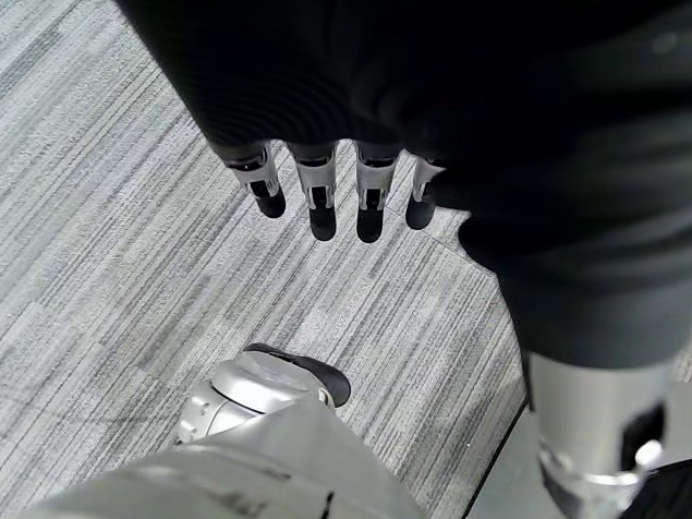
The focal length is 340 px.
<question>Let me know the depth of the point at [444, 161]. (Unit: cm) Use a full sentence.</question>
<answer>The point at [444, 161] has a depth from the camera of 6.5 cm.</answer>
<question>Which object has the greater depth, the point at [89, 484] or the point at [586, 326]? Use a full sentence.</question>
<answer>Between the point at [586, 326] and the point at [89, 484], the one that lies farther from the camera is the point at [89, 484].</answer>
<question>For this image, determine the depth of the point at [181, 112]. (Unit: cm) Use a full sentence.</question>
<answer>The distance between the lens and the point at [181, 112] is 55.0 cm.</answer>
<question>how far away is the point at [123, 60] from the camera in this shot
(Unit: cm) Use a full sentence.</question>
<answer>From where the picture was taken, the point at [123, 60] is about 55.6 cm away.</answer>
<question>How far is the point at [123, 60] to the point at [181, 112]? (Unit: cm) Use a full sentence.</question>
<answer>The 3D distance between the point at [123, 60] and the point at [181, 112] comes to 12.1 cm.</answer>
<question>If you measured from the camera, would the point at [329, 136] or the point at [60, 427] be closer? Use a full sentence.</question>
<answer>For the point at [329, 136] versus the point at [60, 427], closer to the camera is the point at [329, 136].</answer>
